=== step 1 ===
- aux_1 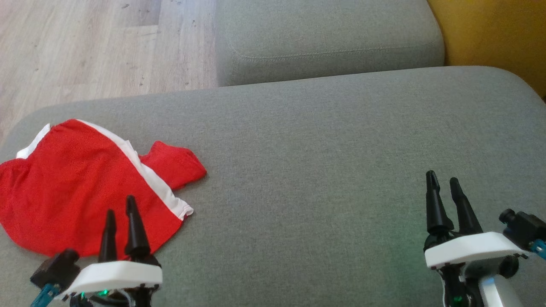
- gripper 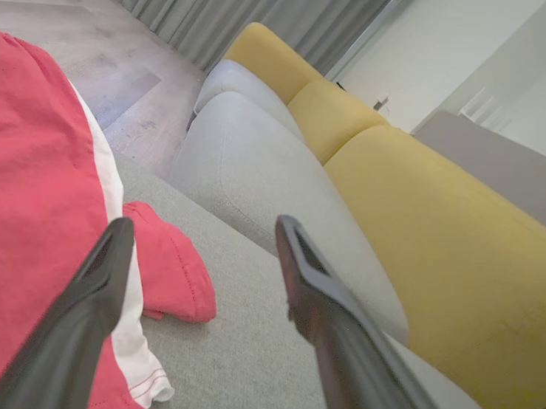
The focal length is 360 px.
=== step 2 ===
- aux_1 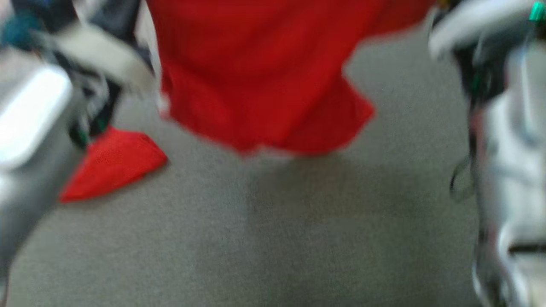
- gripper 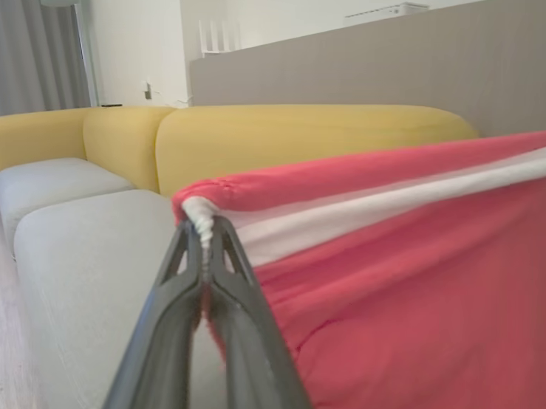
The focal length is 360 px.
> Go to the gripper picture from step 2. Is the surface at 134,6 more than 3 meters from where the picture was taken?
No.
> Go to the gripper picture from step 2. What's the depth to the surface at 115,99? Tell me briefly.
The depth is 2.52 meters.
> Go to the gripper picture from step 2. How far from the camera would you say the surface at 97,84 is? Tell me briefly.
It's roughly 2.75 meters from the lens.
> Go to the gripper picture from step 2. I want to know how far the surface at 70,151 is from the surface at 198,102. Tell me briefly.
About 1.16 meters, straight-line.
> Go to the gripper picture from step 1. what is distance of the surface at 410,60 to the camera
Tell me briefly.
It's roughly 2.43 meters from the lens.
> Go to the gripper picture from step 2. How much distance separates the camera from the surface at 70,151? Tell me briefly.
About 2.26 meters from the camera.
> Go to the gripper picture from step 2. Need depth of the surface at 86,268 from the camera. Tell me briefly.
Maybe 0.77 meters.
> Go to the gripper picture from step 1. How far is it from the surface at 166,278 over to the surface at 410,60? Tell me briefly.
2.56 meters
